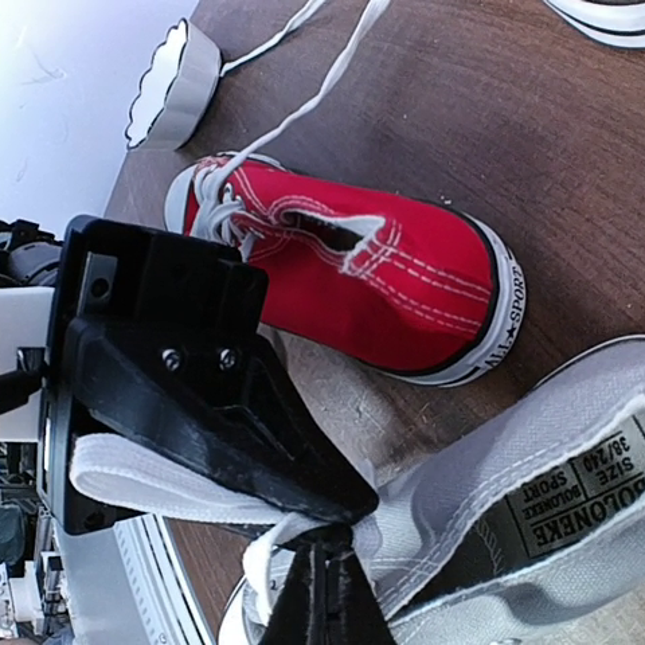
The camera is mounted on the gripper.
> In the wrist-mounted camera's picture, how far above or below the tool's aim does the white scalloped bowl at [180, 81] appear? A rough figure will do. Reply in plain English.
To bring the jaws onto the white scalloped bowl vertically in the wrist view, the gripper should travel 136 mm up.
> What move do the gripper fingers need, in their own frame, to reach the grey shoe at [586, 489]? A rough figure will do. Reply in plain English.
Measured from the fingertips in the gripper frame, the grey shoe at [586, 489] lies 73 mm right, 0 mm up and 17 mm forward.
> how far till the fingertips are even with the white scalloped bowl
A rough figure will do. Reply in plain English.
In the gripper's forward direction, the gap from the tips to the white scalloped bowl measures 331 mm.
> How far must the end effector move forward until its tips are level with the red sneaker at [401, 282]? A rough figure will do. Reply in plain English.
The approach-axis offset between the TCP and the red sneaker is 41 mm.
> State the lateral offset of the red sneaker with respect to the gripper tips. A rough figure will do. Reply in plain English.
The left/right gap between the gripper fingers and the red sneaker measures 18 mm right.
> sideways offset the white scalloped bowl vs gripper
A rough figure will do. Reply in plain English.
The TCP must translate sideways to align with the white scalloped bowl, by 121 mm left.
